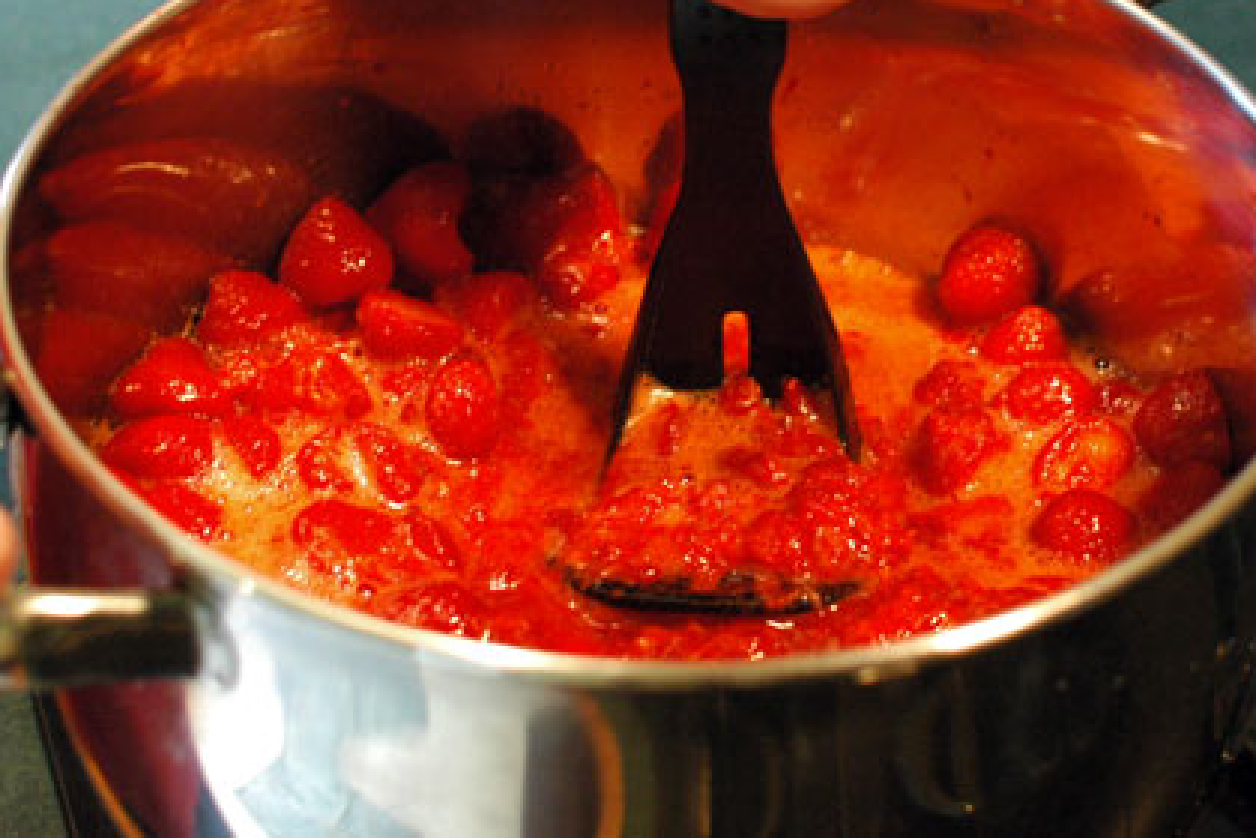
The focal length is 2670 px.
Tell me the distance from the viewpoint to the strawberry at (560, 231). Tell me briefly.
0.595 m from the camera.
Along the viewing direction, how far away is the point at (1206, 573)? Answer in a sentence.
Its depth is about 0.414 m.
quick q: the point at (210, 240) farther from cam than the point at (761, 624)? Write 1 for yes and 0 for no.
1
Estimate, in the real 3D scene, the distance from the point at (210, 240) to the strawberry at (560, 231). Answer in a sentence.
I get 0.078 m.
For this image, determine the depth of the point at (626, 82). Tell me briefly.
0.597 m or so.
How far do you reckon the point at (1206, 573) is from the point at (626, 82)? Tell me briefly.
~0.220 m
